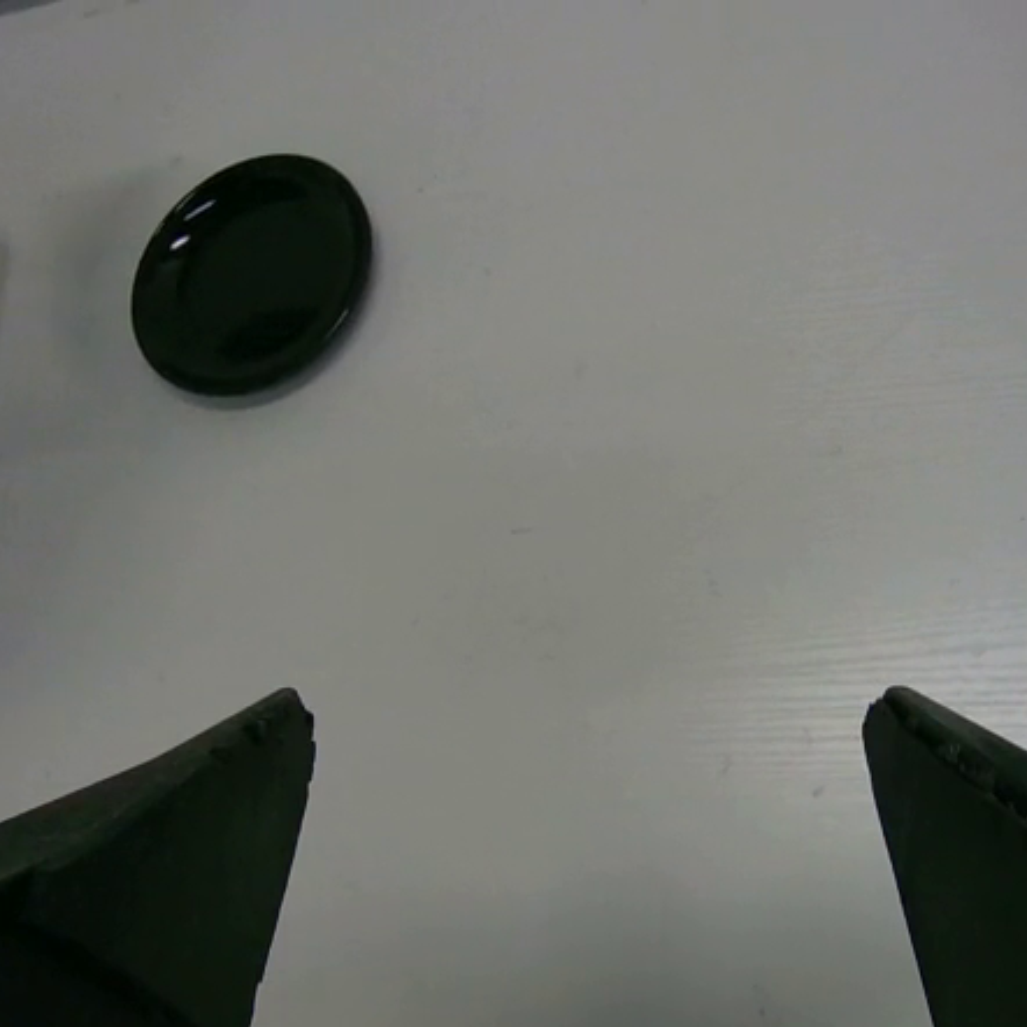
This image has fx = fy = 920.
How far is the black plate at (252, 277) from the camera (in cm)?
50.4
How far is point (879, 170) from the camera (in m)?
0.436
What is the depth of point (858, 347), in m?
0.416
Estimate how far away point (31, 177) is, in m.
0.588
